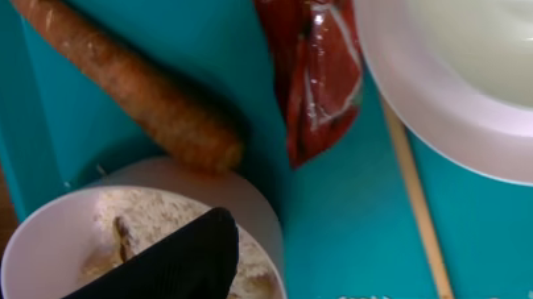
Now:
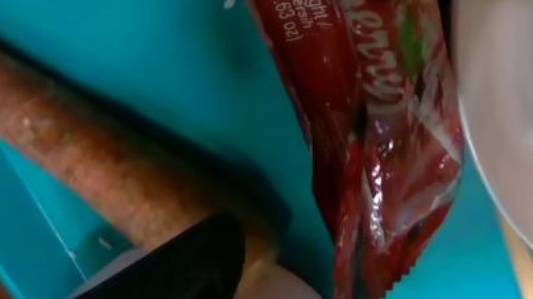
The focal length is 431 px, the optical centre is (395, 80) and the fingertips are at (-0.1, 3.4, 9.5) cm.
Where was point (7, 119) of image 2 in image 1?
[77, 43]
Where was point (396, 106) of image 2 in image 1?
[325, 5]
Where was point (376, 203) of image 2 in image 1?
[312, 87]
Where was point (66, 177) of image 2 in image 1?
[110, 83]
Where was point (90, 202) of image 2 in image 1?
[124, 101]
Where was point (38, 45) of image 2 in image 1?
[94, 5]
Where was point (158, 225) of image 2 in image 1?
[170, 117]
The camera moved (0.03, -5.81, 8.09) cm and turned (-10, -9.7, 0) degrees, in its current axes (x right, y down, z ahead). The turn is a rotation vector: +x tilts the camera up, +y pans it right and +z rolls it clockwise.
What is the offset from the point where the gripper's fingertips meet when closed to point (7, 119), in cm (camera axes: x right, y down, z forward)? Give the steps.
Match in image 1: (77, 43)
Lens distortion: small
Without the rotation = (77, 43) rotated by (10, 9.7, 0) degrees = (171, -27)
Parallax in x = 171 - 7 = 164 px
Pixels from centre = 171 - 395 = -224 px
Depth = (focal length * move right - pixels from centre * move ahead) / parallax = (431 * 0.03 - (-224) * 8.09) / 164 = (12.93 - (-1812.16)) / 164 = 1825.09 / 164 = 11.1 cm
Right of the camera ≈ -10.2 cm
Down from the camera ≈ 1.0 cm
From the fingertips = (right, down, depth) - fingertips = (-10.2, 1.0, 11.1) - (-0.1, 3.4, 9.5) = (-10.1, -2.4, 1.6) cm
Would closing now pinch that exact spot? no
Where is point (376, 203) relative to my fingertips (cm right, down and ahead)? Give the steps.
Match in image 1: (312, 87)
Lens distortion: small
Without the rotation = (312, 87) rotated by (10, 9.7, 0) degrees = (386, 12)
Parallax in y = 12 - 203 = -191 px
Pixels from centre = 12 - 80 = -68 px
Depth = (focal length * move down - pixels from centre * move ahead) / parallax = (431 * (-5.81) - (-68) * 8.09) / (-191) = (-2504.11 - (-550.12)) / (-191) = -1953.99 / (-191) = 10.2 cm
Right of the camera = (x - centre x) * depth / focal length = (376 - 395) * 10.2 / 431 = -0.4 cm
Down from the camera = (y - centre y) * depth / focal length = (203 - 80) * 10.2 / 431 = 2.9 cm
From the fingertips = (right, down, depth) - fingertips = (-0.4, 2.9, 10.2) - (-0.1, 3.4, 9.5) = (-0.3, -0.5, 0.7) cm
Would closing now pinch that exact spot? maybe
